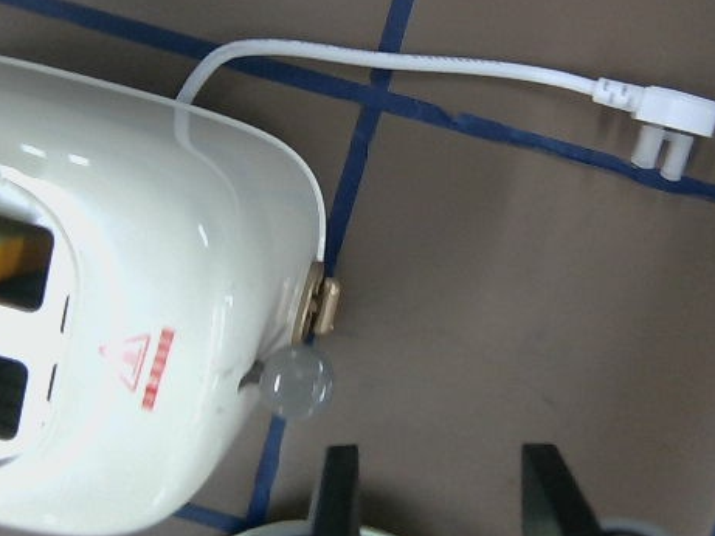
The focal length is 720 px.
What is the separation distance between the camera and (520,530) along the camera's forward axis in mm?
383

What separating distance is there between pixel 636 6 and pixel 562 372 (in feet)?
0.594

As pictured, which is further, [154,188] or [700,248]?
[700,248]

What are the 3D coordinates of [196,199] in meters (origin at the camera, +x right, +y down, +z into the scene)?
(-0.046, -0.020, 0.208)

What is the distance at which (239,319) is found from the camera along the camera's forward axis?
212 millimetres

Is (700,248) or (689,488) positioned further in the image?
(689,488)

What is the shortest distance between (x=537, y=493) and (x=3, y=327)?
0.157 metres

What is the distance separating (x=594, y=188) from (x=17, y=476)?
0.268m

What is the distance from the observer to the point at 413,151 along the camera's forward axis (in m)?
0.348

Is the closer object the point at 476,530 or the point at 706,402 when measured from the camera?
the point at 706,402

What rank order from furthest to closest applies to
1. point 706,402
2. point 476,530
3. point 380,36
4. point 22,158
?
1. point 476,530
2. point 706,402
3. point 380,36
4. point 22,158

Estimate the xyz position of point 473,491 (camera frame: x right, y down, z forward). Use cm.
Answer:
(6.1, 11.6, 38.0)

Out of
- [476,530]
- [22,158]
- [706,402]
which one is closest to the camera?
[22,158]

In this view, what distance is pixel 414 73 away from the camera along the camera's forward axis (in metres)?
0.341

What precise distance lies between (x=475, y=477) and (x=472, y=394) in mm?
45

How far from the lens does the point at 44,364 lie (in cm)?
21.4

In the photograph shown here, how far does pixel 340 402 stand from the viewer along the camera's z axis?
37.7 cm

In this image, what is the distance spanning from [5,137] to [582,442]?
0.983 feet

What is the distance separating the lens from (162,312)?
20.3 cm

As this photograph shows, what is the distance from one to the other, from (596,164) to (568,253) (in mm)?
45

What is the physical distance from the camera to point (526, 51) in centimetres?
33.4

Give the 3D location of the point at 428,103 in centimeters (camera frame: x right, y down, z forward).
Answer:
(3.4, -8.0, 34.3)

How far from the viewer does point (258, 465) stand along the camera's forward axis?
1.271ft
